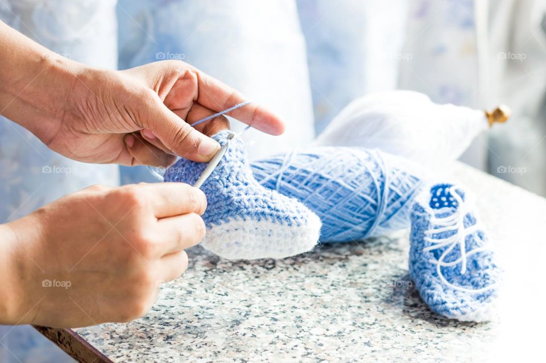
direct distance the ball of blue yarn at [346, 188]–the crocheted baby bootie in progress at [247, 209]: 10.4 cm.
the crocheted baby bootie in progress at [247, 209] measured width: 5.3 cm.
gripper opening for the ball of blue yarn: 7.0 cm.
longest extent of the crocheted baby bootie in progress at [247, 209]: 10.0 cm.
